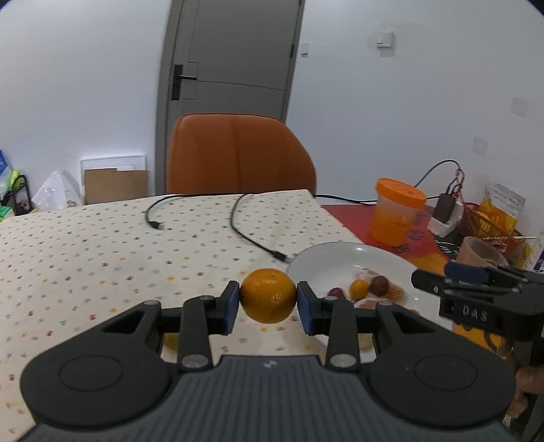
What distance separates pixel [147, 32] from the camera?
(1) 1.73m (2) 0.36m (3) 1.03m (4) 0.61m
3
How far is pixel [193, 214] from me, looking through this camera?
(1) 3.15m (2) 0.82m (3) 0.42m (4) 1.61m
3
Camera distance of pixel [87, 284]?
(1) 0.11m (2) 0.07m (3) 0.16m (4) 0.24m
4
